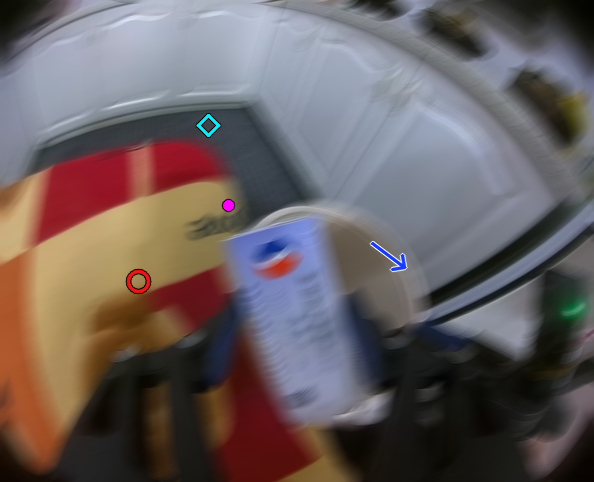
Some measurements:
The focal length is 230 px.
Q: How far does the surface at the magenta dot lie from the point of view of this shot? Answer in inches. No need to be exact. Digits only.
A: 7
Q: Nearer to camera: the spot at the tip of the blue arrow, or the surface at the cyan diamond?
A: spot at the tip of the blue arrow
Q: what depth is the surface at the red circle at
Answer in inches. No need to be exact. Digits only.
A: 5
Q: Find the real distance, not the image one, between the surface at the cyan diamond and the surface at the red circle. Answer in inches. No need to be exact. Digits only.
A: 45
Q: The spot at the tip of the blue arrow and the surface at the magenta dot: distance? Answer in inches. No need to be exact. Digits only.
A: 10
